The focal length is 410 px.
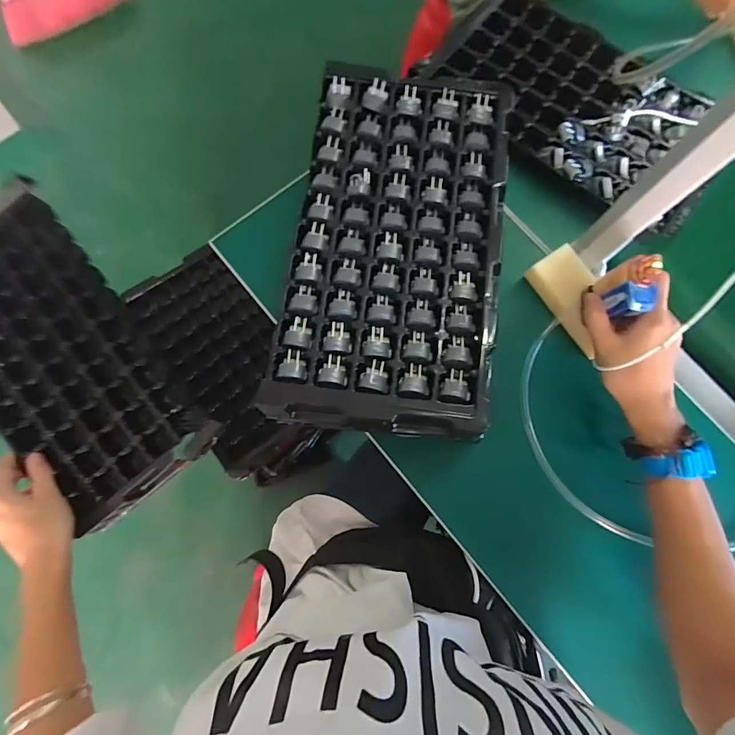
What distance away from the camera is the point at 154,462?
43.9 centimetres

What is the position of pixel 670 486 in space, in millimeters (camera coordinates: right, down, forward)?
(263, 103, 358)

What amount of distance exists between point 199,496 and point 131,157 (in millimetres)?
1205

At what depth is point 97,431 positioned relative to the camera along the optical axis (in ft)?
1.489

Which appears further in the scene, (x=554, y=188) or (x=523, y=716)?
(x=554, y=188)

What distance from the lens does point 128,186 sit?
1392 millimetres

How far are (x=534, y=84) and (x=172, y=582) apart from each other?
4.254ft

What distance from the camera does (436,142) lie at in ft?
1.388

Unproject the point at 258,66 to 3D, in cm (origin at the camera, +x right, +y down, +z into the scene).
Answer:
(-46.7, -128.4, 176.6)

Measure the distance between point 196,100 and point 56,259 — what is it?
1677 millimetres

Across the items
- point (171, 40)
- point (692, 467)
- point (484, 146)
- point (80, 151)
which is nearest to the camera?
point (692, 467)

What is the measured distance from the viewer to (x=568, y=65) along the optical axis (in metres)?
0.516

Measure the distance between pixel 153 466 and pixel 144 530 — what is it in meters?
0.795

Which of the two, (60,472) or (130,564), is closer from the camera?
(60,472)

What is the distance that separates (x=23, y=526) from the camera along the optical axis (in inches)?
16.26

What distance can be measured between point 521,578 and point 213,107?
2027 mm

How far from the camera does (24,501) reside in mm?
423

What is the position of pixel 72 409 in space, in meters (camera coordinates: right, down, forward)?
(-0.329, 0.047, 0.461)

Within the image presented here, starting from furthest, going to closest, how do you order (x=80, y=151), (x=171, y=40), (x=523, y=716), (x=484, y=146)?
(x=171, y=40), (x=80, y=151), (x=484, y=146), (x=523, y=716)

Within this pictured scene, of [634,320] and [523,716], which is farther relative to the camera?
[634,320]

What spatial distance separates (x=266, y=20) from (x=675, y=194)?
1.977m

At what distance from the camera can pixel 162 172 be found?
1.473 metres

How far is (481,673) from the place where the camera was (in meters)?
0.246
